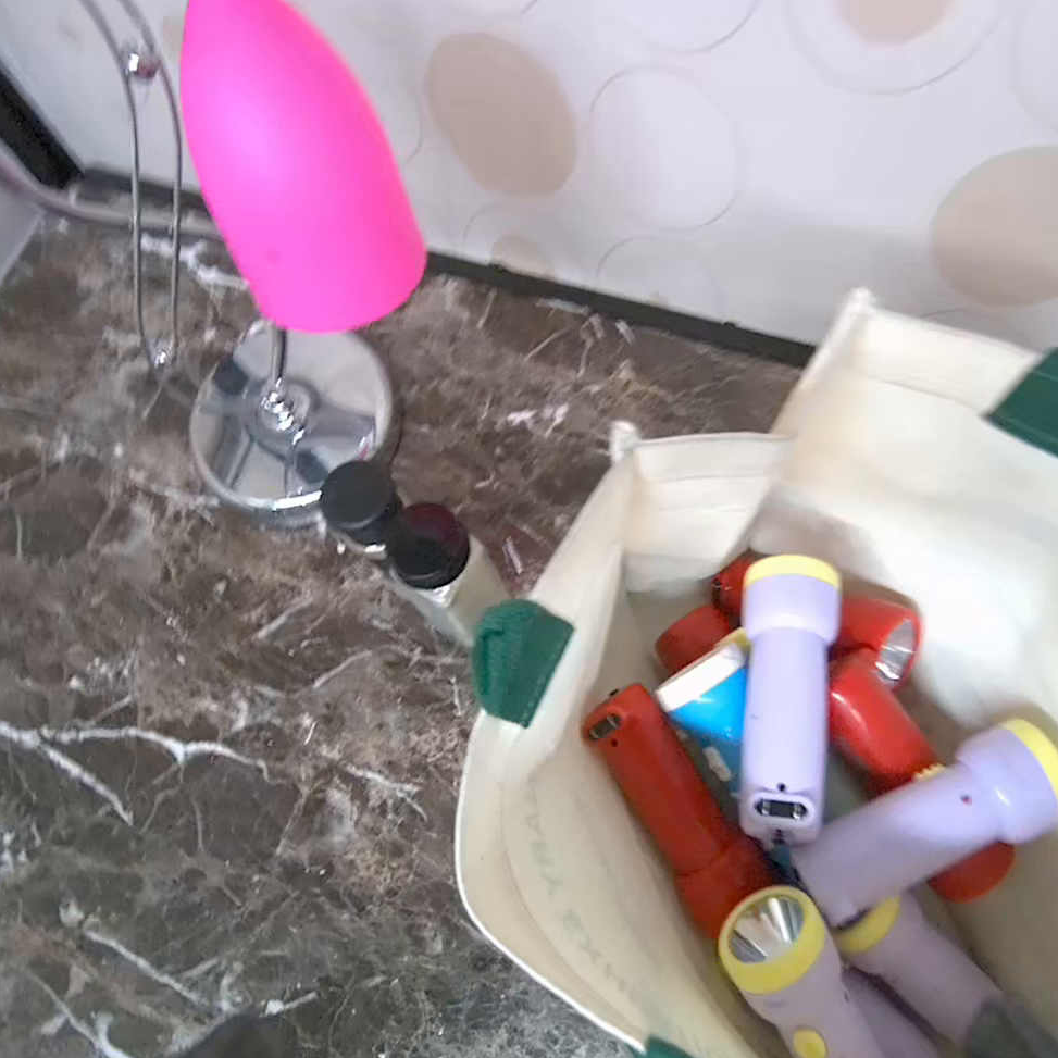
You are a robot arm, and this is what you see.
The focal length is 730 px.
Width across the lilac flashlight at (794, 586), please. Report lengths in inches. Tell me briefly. About 1.4 inches.
